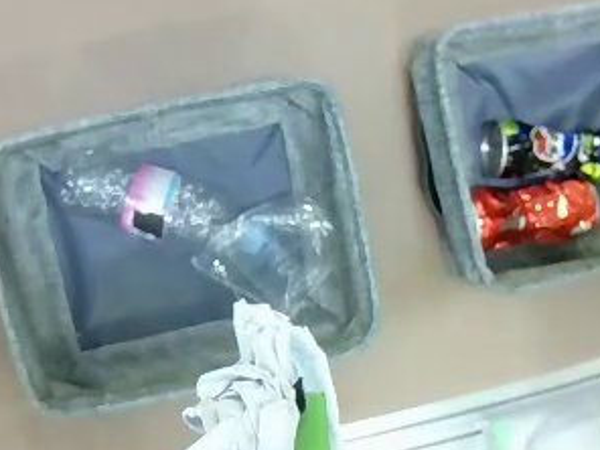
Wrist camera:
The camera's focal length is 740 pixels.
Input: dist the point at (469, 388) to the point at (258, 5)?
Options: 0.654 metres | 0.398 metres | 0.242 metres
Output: 0.398 metres
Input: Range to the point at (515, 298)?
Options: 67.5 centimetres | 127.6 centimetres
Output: 67.5 centimetres
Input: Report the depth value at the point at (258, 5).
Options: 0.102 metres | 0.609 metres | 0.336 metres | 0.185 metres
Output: 0.609 metres
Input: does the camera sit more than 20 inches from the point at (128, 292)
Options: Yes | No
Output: Yes
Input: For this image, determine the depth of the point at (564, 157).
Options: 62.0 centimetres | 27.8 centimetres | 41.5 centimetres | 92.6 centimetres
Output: 62.0 centimetres
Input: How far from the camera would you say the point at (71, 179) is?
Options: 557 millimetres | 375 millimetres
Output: 557 millimetres
